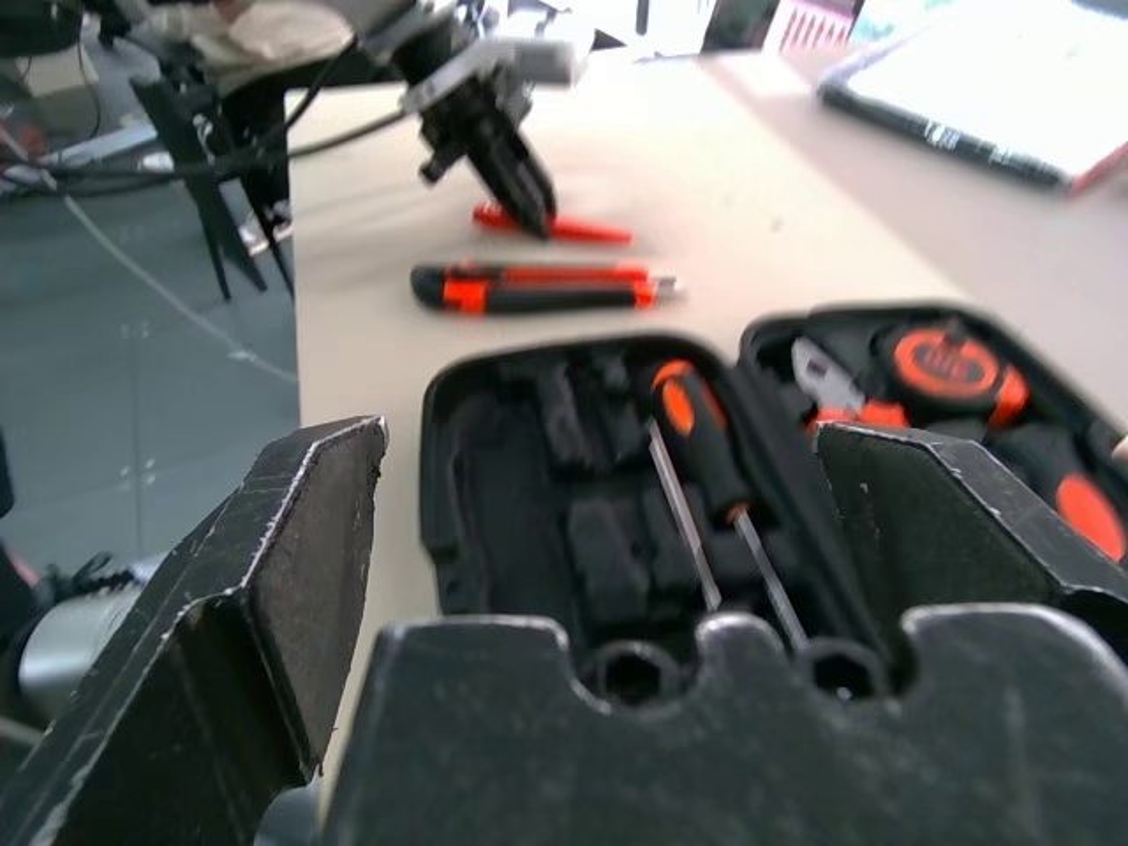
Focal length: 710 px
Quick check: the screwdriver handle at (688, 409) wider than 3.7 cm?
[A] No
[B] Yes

A

